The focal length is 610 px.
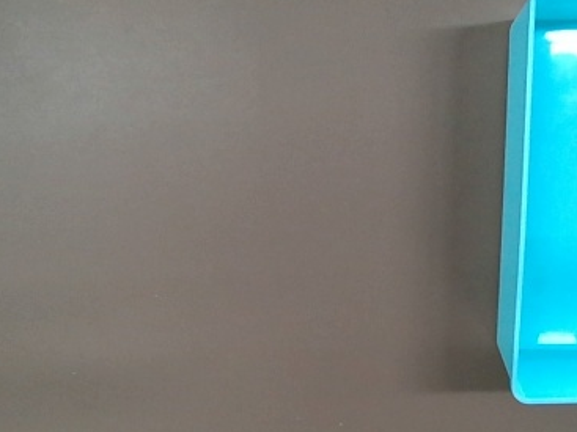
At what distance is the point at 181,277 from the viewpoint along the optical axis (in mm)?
582

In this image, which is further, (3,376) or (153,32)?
(3,376)

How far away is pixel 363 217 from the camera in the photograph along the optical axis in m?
0.555

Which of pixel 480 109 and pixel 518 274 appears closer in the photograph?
pixel 518 274

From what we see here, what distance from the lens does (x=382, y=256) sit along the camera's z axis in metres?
0.557

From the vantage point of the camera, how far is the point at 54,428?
2.022 feet

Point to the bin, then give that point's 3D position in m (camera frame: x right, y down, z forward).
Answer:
[518, 203], at (0.179, -0.010, 0.462)

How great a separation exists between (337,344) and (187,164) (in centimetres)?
21.7

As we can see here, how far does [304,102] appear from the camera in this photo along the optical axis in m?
0.550

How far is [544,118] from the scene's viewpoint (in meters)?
0.526

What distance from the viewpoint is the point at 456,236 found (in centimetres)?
54.7

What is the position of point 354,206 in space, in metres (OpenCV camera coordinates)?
(0.061, -0.008, 0.555)

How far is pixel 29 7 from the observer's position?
56.9 centimetres

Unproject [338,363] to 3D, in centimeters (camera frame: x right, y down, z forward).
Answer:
(4.9, 14.2, 57.4)

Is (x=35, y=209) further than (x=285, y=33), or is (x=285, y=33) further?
(x=35, y=209)

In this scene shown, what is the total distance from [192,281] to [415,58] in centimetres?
28.7

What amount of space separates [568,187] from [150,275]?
394mm

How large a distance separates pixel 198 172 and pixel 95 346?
0.200 m
